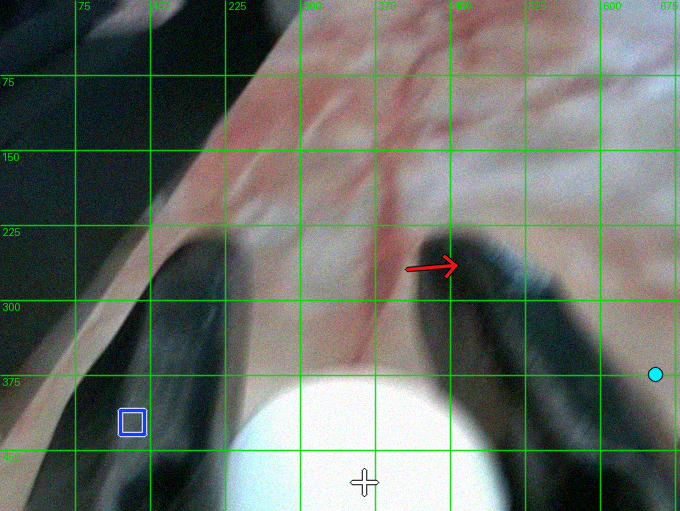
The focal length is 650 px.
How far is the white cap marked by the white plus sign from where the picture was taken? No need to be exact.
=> Somewhere near 62 millimetres.
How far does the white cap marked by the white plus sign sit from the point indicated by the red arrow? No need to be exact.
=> About 34 millimetres, straight-line.
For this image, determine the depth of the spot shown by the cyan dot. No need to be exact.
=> The depth is 231 millimetres.
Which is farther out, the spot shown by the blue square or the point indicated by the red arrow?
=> the point indicated by the red arrow
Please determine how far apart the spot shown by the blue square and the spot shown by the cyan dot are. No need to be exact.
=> Approximately 216 millimetres.
